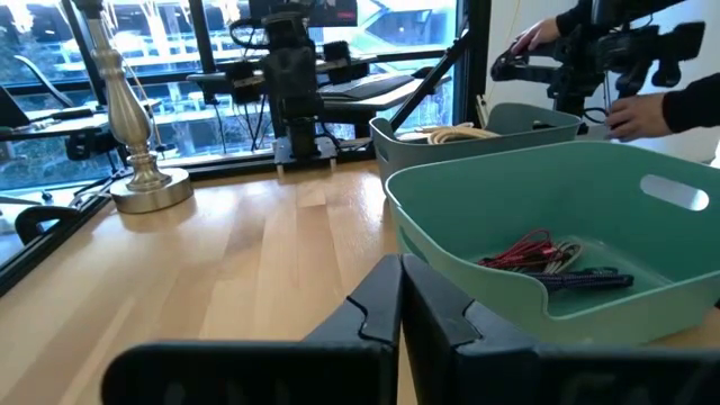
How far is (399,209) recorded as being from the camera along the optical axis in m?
0.279

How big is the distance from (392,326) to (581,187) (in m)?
0.434

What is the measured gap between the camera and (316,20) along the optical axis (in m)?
1.363

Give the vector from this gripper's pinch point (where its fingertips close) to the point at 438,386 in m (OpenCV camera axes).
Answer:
(0.004, 0.014, -0.042)

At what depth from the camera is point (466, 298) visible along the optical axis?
0.076 m

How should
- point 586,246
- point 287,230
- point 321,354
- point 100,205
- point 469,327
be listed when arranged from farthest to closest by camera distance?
point 100,205 > point 287,230 > point 586,246 > point 469,327 > point 321,354

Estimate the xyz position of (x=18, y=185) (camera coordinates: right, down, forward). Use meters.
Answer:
(-3.000, -0.185, 3.135)

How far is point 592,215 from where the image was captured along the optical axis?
42.2 cm

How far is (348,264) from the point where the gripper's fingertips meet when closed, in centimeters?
32.5

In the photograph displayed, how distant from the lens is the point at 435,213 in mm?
380

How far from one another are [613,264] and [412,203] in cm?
23.3

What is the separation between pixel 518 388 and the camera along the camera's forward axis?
1.55 inches

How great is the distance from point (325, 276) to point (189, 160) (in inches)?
21.81

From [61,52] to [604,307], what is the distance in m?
3.952

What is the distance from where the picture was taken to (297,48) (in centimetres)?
53.8

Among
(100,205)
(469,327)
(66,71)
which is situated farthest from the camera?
(66,71)

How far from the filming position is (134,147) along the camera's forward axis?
60.2cm

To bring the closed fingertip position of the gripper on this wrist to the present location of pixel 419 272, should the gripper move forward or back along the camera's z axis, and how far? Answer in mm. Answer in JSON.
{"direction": "back", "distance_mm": 19}

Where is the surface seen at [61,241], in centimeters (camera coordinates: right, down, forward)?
(-43.5, 5.0, 51.8)

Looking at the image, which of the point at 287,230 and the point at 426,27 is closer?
the point at 287,230

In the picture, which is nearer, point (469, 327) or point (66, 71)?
point (469, 327)

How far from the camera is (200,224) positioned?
1.811ft

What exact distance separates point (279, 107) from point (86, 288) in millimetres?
427

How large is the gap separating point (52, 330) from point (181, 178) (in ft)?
1.115

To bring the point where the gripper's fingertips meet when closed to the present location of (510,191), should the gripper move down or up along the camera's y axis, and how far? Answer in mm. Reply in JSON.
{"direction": "up", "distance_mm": 35}

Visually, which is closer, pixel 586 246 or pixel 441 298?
pixel 441 298

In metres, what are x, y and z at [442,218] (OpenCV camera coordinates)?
(0.084, 0.013, 0.385)
